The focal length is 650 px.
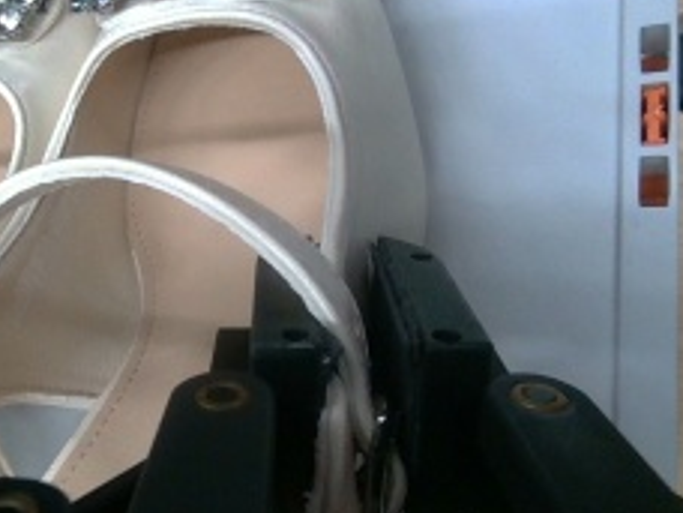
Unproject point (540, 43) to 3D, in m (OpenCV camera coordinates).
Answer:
(0.043, -0.046, 0.148)

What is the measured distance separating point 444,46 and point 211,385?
115 millimetres

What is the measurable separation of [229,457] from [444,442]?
27mm

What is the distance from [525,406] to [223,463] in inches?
1.28

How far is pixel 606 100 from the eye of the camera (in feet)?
0.450

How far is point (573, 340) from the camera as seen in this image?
13.2 centimetres

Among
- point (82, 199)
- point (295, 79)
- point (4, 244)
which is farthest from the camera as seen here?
point (295, 79)

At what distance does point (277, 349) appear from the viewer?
7.8 centimetres

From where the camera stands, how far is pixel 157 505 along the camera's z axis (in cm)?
5.5

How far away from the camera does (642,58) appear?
13.5 cm

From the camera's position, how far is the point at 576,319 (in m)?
0.132

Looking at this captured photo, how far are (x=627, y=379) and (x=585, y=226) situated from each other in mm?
30

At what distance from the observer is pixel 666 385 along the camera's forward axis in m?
0.124

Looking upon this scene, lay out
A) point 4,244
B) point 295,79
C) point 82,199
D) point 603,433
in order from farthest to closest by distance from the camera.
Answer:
point 295,79 > point 82,199 > point 4,244 > point 603,433

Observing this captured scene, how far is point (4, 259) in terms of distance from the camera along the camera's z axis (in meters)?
0.117

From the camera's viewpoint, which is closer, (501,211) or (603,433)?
(603,433)

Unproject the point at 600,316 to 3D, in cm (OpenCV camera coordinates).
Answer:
(4.9, 1.2, 13.0)

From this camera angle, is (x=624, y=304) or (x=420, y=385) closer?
(x=420, y=385)

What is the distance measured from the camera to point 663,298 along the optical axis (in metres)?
0.126

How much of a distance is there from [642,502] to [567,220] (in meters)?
0.086

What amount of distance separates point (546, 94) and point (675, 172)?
3.1 centimetres

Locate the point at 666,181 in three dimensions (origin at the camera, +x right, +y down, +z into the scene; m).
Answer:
(0.061, -0.014, 0.129)

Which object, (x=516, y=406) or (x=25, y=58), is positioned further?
(x=25, y=58)
